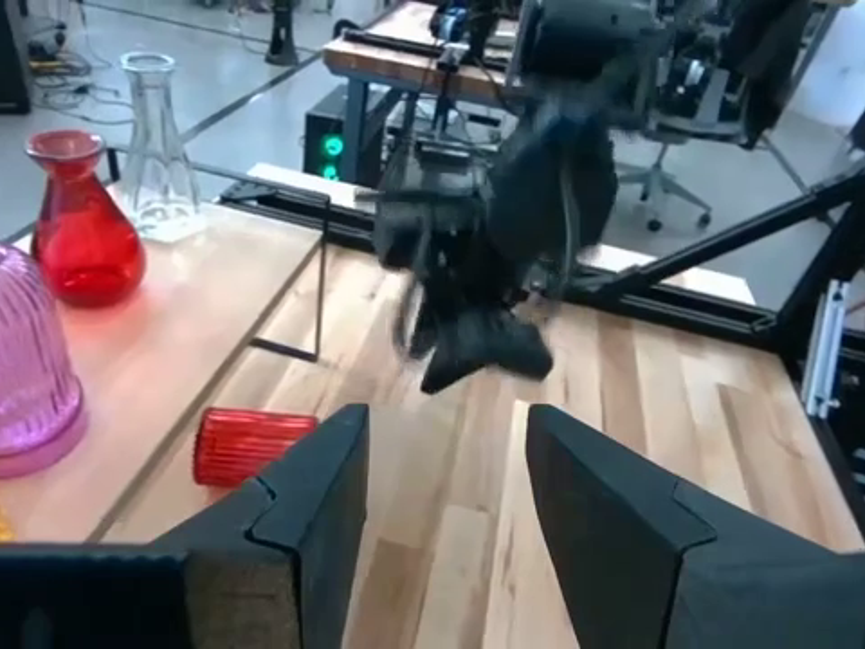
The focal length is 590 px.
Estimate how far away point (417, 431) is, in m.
0.535
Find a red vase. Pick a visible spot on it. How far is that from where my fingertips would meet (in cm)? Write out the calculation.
Where the fingertips would meet: at (457, 431), depth ~ 11.0 cm
Red vase: at (85, 240), depth ~ 36.5 cm
Forward = object depth - fingertip depth = 36.5 - 11.0 = 25.5 cm
Right of the fingertips ~ -21.0 cm
Down from the fingertips ~ -7.5 cm
Total distance = sqrt(forward**2 + right**2 + down**2) = sqrt(25.5**2 + (-21.0)**2 + (-7.5)**2) = 33.9 cm
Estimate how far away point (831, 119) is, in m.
4.436
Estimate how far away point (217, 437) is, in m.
0.434
